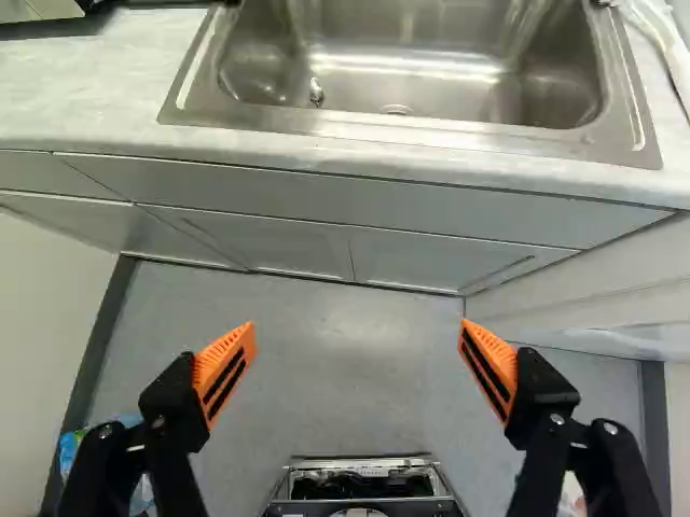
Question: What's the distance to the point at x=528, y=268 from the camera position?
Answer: 60.9 centimetres

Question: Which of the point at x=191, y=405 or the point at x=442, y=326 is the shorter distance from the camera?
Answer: The point at x=191, y=405

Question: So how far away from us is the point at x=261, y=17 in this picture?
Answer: 43.5 centimetres

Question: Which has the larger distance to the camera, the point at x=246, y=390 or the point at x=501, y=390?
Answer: The point at x=246, y=390

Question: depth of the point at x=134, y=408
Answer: 94.0 centimetres

